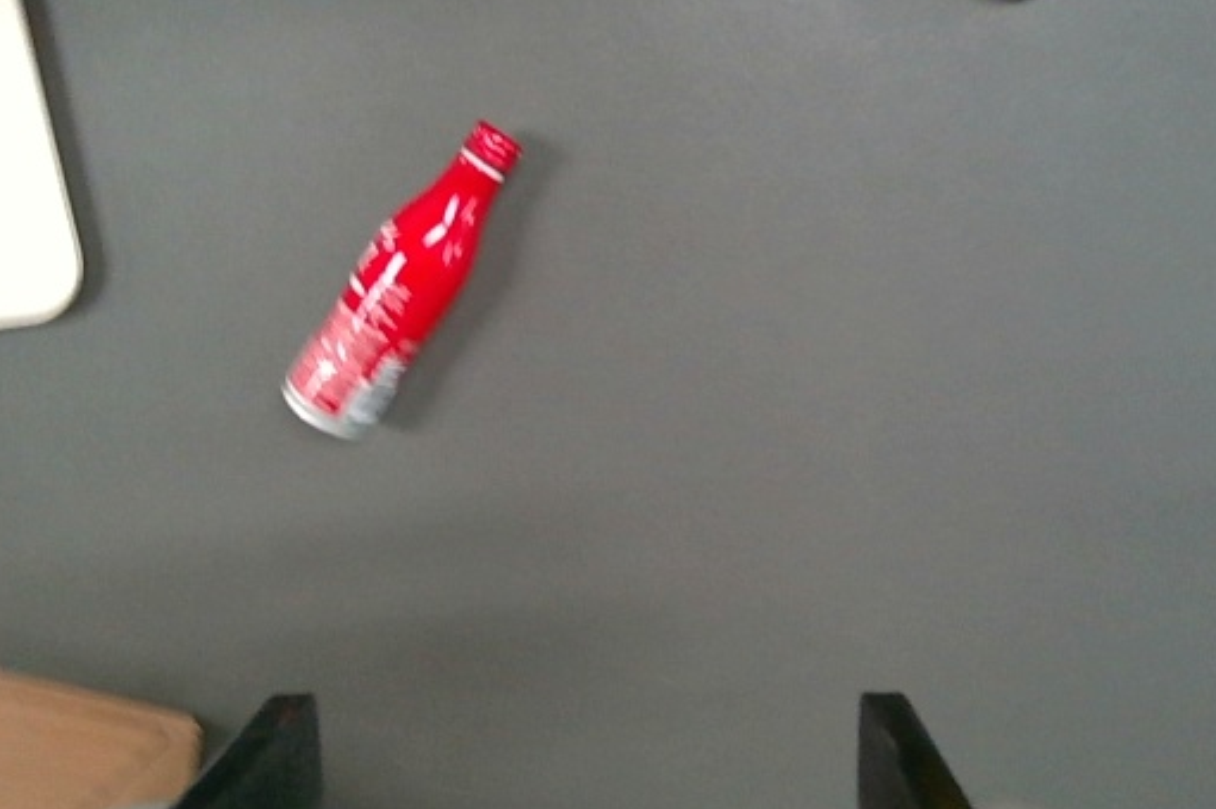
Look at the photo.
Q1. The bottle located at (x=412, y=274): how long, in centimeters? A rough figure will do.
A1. Probably 19 cm.

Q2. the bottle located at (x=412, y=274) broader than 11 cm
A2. No

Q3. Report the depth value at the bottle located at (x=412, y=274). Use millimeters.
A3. Roughly 481 mm from the viewpoint.

